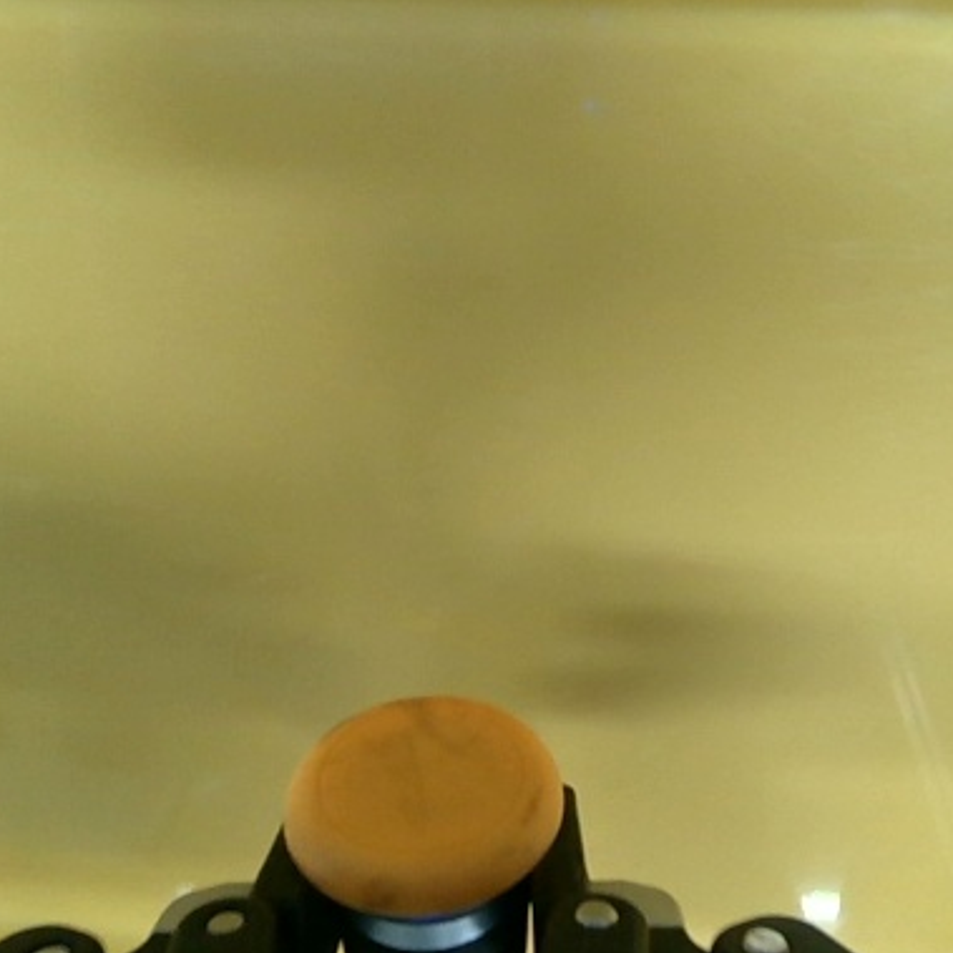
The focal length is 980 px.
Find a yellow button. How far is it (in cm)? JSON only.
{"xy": [428, 800], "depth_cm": 13.4}
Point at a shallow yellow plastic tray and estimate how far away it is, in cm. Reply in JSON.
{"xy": [702, 323], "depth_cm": 15.7}
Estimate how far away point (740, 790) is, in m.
0.202
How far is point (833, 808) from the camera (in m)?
0.202
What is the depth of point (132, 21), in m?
0.145
